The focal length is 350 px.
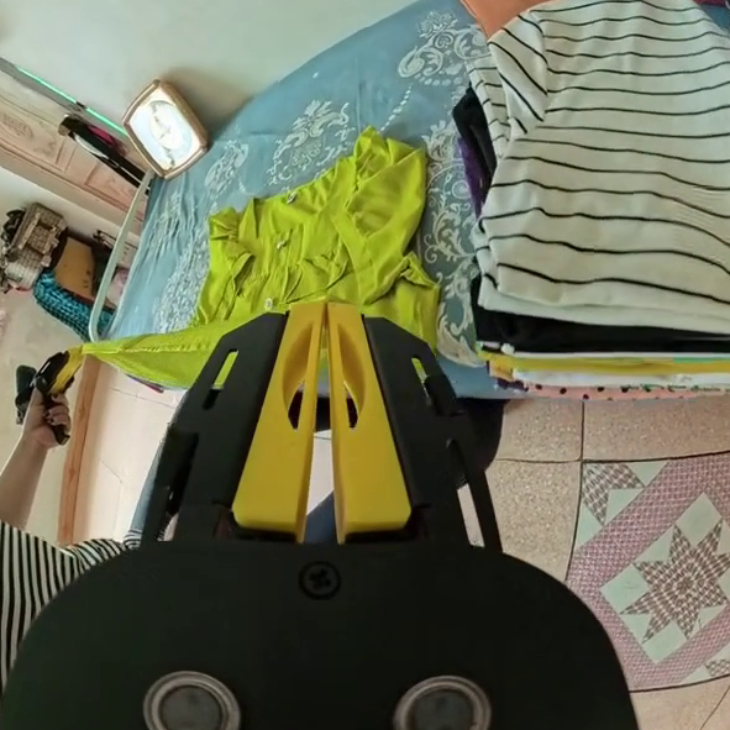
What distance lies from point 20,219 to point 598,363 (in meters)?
3.626

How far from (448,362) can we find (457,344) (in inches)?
1.17

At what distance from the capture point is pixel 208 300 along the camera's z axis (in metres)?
0.864

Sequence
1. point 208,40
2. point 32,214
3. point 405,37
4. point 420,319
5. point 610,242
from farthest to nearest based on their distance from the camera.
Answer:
point 32,214 → point 208,40 → point 405,37 → point 420,319 → point 610,242

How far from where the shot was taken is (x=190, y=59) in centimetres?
93.1

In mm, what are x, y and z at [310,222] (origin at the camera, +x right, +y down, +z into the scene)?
(-117, -311, 713)

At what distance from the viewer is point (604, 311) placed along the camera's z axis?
0.220m

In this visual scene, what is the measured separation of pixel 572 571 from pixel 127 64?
2.484m

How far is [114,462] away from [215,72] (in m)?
3.155

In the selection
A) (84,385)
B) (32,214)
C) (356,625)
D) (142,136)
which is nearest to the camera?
(356,625)

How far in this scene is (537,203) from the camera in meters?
0.231

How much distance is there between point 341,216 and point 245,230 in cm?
35.3

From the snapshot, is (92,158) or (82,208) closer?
(92,158)

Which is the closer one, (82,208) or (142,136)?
(142,136)

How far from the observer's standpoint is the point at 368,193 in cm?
61.4

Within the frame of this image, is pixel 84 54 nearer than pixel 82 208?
Yes

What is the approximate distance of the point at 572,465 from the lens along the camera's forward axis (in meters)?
0.906

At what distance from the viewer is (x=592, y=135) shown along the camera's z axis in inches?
9.06

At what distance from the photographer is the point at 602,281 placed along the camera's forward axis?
21.2 cm

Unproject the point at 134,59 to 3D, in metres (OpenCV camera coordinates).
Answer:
(-0.960, -1.272, 0.874)

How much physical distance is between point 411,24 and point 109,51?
1.279 metres

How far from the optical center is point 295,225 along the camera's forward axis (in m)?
0.739

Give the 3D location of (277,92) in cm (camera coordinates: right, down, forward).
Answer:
(-31.3, -103.0, 102.4)
